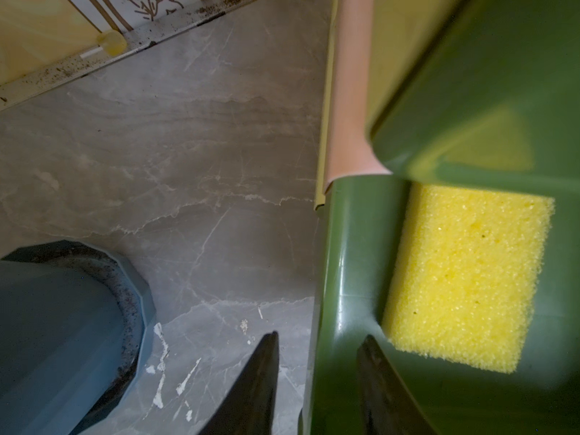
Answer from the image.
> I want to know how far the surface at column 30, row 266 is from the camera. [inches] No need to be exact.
7 in or so.
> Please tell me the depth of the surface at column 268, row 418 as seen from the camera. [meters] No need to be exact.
Around 0.08 m.
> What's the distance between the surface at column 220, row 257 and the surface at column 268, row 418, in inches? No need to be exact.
About 6 in, straight-line.
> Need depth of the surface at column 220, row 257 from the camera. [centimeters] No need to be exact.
It's 22 cm away.
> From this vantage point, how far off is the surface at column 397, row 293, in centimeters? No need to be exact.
Roughly 13 cm from the viewpoint.
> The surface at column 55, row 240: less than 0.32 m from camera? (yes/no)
Yes
